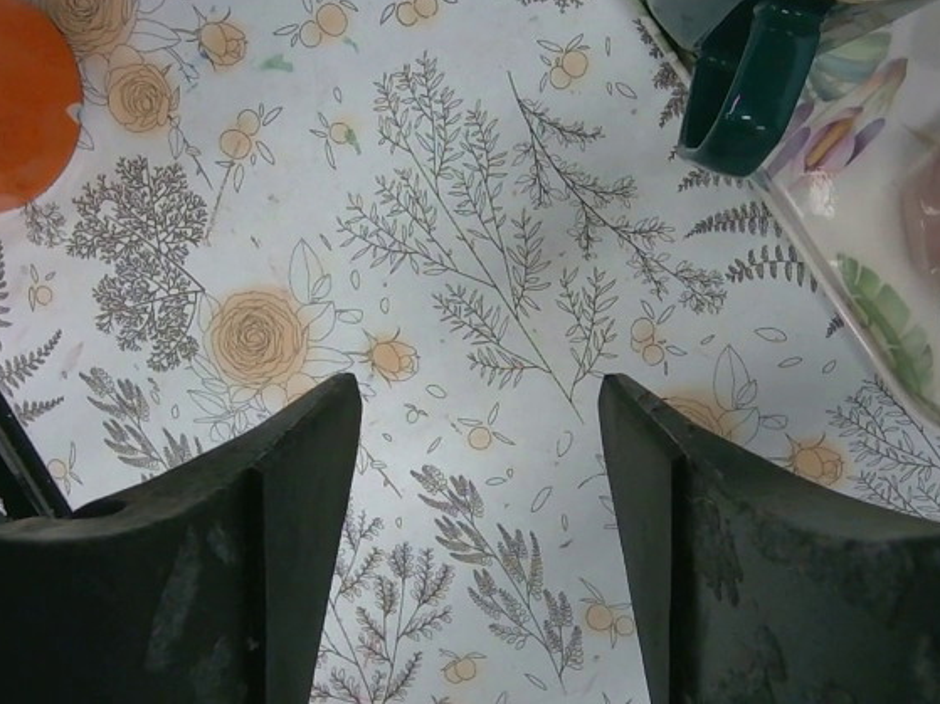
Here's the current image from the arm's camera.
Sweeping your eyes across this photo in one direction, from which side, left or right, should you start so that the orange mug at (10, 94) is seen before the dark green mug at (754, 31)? Left.
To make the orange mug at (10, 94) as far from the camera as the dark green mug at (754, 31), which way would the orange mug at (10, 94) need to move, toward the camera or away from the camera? Toward the camera.
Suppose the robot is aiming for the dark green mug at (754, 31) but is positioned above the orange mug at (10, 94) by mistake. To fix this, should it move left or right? Right.
